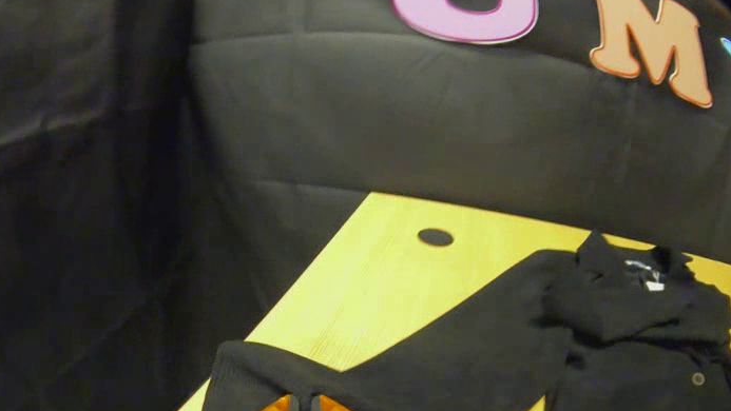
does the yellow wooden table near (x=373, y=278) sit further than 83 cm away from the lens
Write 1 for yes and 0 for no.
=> 0
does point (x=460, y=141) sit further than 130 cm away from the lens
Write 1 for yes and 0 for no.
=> 0
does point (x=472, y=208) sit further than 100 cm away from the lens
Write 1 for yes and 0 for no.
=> 0
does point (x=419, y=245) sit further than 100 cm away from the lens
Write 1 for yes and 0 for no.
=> 0
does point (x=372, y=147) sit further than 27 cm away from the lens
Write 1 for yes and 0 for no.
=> 1
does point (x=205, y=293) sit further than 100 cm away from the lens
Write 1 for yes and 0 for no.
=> 0
